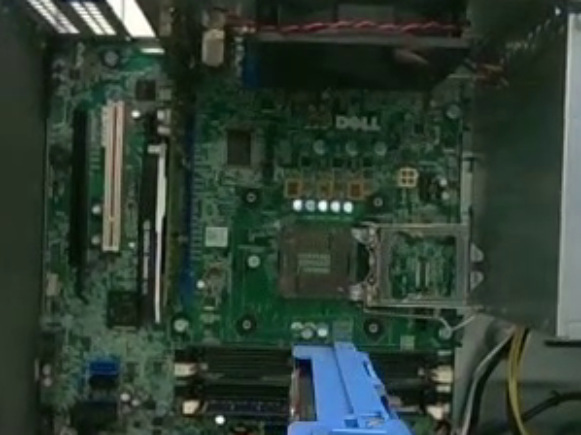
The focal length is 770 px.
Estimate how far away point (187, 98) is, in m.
0.451
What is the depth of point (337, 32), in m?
0.312
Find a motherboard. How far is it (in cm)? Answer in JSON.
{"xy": [236, 218], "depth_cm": 45.7}
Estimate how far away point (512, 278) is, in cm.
38.5
